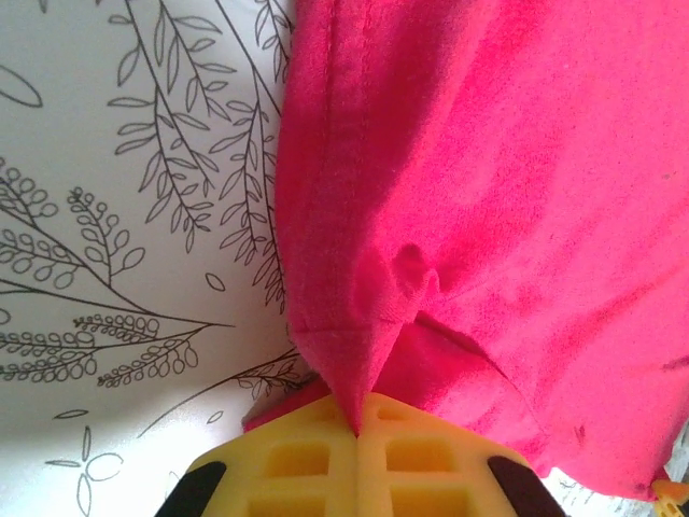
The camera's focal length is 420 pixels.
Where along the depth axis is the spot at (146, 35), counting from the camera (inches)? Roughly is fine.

Approximately 3 inches.

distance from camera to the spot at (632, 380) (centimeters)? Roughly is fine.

The depth is 29 centimeters.

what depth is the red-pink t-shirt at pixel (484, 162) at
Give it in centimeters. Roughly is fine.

13 centimeters, roughly.

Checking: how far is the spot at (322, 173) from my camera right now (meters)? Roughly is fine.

About 0.10 meters.

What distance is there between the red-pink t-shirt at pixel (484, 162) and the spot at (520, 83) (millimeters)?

Somewhere around 28 millimeters.

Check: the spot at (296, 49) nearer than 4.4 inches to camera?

Yes

